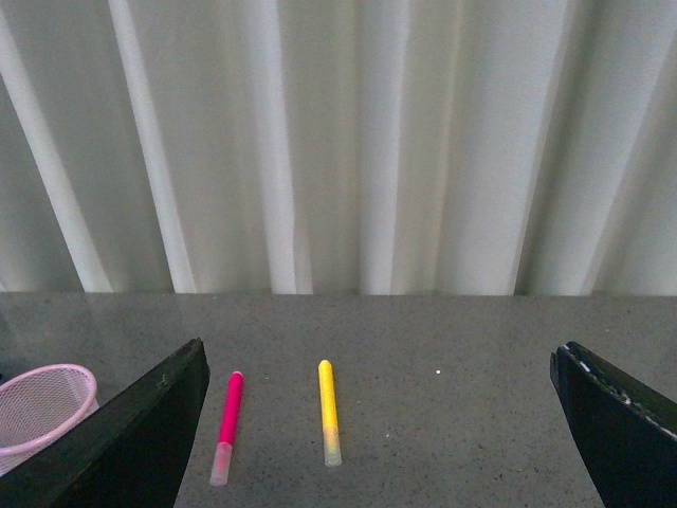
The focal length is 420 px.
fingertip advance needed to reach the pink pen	21.0 cm
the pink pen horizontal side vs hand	left
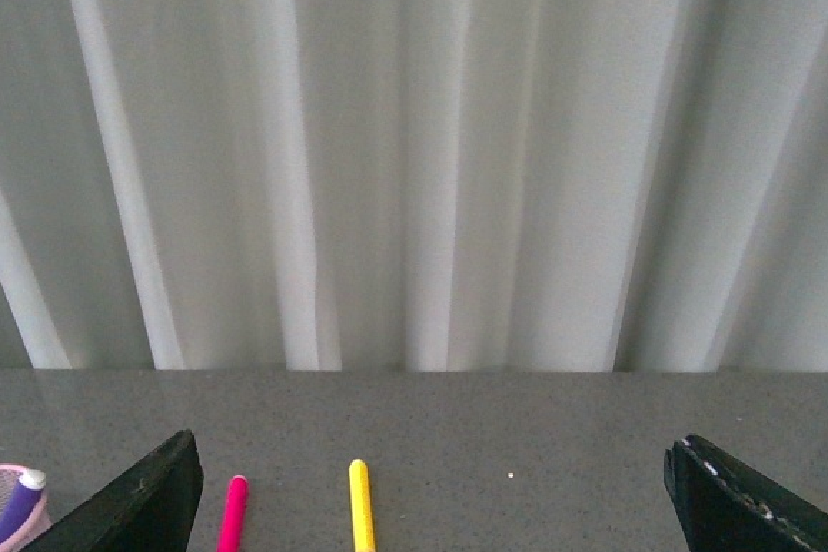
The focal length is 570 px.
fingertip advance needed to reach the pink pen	21.7 cm
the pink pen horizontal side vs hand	left
